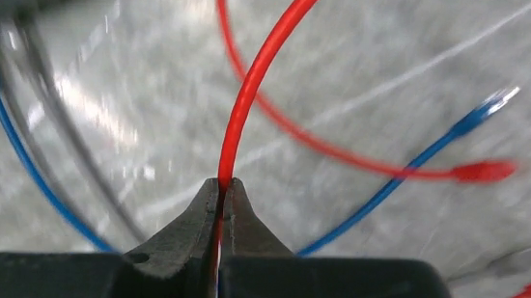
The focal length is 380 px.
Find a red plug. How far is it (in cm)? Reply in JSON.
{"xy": [488, 172], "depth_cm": 25.4}
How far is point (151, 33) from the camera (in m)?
0.254
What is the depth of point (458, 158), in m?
0.263
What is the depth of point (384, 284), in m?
0.032
